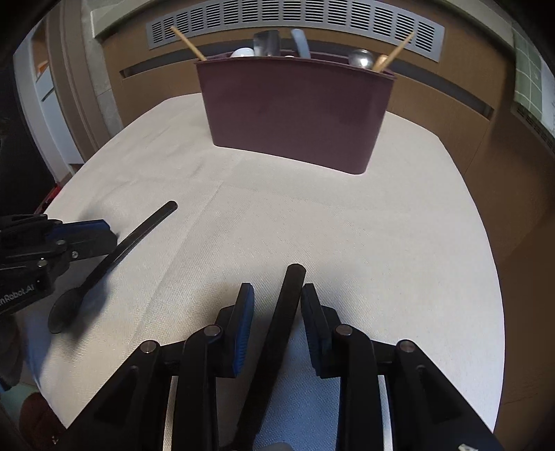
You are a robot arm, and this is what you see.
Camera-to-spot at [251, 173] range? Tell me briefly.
Depth: 7.6 inches.

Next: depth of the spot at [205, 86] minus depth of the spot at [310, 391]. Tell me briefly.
By about 2.9 inches.

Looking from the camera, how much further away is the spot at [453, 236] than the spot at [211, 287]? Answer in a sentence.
That's about 0.9 inches.

